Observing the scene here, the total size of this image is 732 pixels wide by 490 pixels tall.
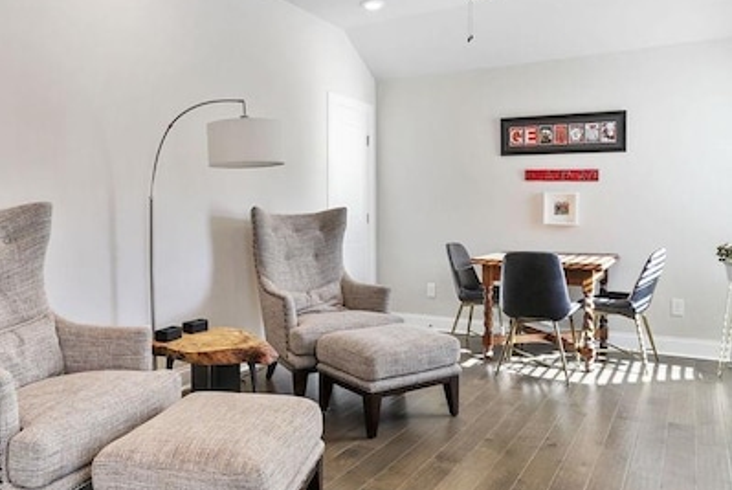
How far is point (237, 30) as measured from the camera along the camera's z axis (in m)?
4.06

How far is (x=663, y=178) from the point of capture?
467 centimetres

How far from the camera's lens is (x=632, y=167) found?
188 inches

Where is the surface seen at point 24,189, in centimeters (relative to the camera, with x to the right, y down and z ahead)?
(-161, -26, 277)

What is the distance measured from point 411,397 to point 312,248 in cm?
121

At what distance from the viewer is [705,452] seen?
9.08ft

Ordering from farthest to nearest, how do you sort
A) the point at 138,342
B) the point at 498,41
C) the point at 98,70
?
the point at 498,41 → the point at 98,70 → the point at 138,342

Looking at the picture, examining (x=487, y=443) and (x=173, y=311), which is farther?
(x=173, y=311)

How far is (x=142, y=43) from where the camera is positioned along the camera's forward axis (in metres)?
3.36

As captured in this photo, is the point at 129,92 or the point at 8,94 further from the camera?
the point at 129,92

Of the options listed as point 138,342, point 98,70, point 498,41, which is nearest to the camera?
point 138,342

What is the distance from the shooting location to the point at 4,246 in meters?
2.47

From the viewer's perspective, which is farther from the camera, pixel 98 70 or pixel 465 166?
pixel 465 166

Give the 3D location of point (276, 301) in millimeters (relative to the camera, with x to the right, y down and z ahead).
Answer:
(-541, 337, 3583)

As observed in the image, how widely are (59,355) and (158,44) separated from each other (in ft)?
6.27

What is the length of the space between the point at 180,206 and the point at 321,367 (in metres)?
1.33

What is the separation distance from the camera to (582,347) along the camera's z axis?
173 inches

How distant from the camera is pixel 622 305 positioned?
13.6ft

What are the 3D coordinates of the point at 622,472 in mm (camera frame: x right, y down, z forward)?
(1080, 954, 2563)

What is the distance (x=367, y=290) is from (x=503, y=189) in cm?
193

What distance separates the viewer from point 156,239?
349cm

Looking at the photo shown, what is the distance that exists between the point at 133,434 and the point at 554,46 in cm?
437

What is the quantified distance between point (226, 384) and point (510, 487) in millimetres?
1434
